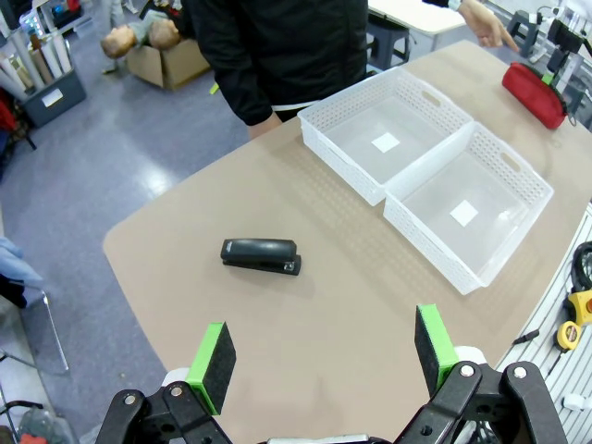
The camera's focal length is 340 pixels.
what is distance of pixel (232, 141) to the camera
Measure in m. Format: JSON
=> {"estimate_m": 1.883}
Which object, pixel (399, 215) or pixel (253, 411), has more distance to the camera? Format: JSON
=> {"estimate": "pixel (399, 215)"}
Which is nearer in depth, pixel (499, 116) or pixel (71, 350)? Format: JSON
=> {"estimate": "pixel (499, 116)"}
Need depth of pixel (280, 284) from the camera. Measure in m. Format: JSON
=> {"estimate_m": 0.504}
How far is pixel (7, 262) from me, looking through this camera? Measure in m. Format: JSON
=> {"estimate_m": 1.115}
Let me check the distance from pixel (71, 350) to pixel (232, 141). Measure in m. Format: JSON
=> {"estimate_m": 1.428}
